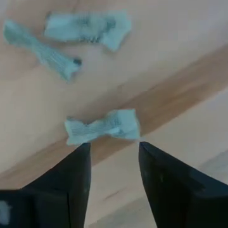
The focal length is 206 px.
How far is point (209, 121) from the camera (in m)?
0.154
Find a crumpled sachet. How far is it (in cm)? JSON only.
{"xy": [103, 127], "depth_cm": 14.8}
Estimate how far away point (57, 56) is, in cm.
14.0
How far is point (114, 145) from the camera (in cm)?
16.1
